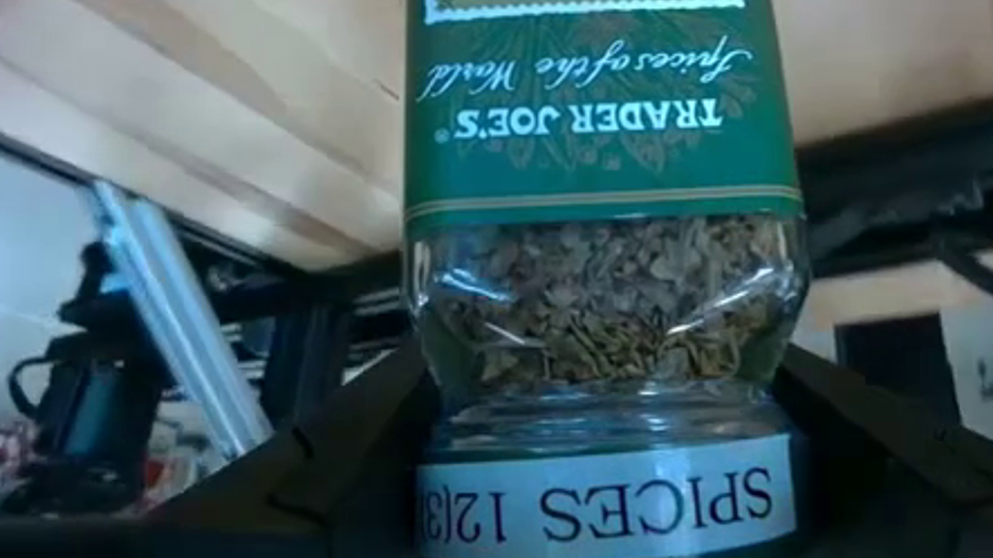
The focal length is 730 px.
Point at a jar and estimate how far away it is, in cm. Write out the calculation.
Position in the image: (604, 229)
Edge pixels: (406, 216), (801, 216)
Size in pixels = 801 - 406 = 395 px
Physical size: about 4.1 cm
Distance from the camera = focal length * physical size / size in pixels = 730 * 4.1 / 395 = 7.6 cm
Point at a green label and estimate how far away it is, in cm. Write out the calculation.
Position in the image: (599, 93)
Edge pixels: (409, 45), (771, 23)
Size in pixels = sqrt((771 - 409)^2 + (45 - 23)^2) = 363 px
Physical size: about 3.9 cm
Distance from the camera = focal length * physical size / size in pixels = 730 * 3.9 / 363 = 7.8 cm
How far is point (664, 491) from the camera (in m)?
0.064
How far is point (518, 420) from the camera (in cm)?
7.0
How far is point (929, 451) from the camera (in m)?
0.069
